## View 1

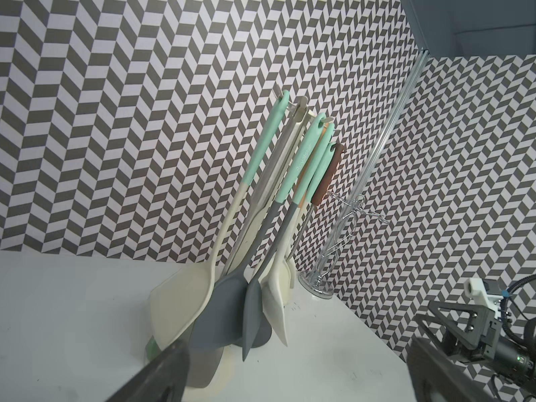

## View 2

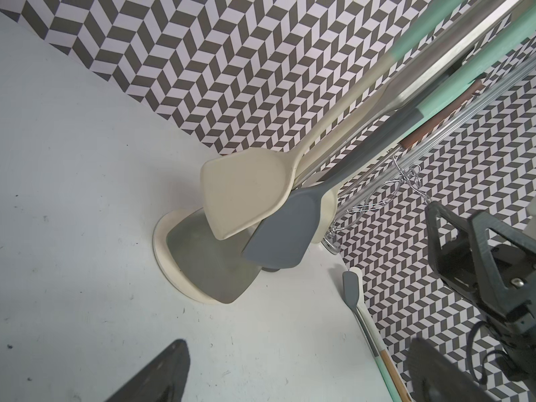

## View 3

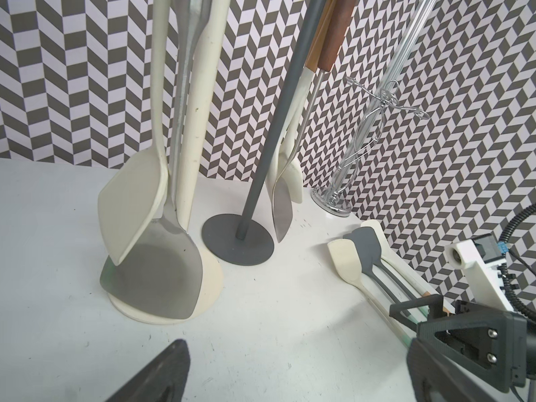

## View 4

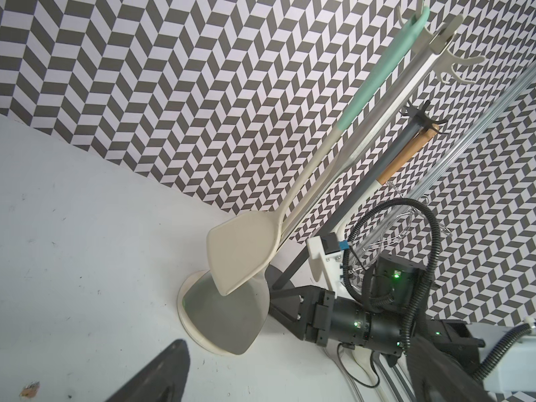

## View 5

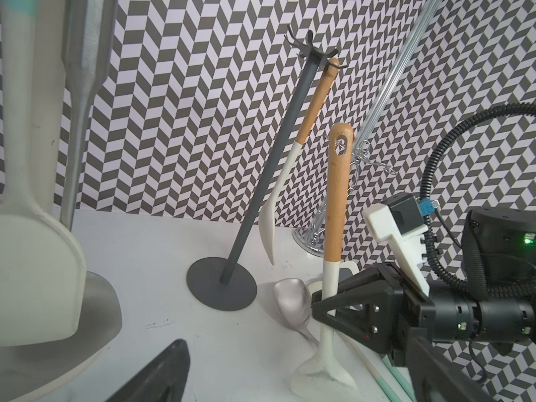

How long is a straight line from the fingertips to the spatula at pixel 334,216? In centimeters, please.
14 cm.
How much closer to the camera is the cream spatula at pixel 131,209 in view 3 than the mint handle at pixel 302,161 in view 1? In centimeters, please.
8 cm.
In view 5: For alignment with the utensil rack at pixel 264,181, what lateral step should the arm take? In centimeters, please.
Left 4 cm.
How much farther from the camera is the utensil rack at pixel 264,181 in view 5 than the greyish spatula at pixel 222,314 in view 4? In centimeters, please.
9 cm.
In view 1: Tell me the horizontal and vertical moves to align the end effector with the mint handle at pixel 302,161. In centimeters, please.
Right 2 cm; up 2 cm.
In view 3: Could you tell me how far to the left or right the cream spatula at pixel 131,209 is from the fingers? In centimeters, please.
Left 14 cm.
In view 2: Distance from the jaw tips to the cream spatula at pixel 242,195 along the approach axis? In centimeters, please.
14 cm.
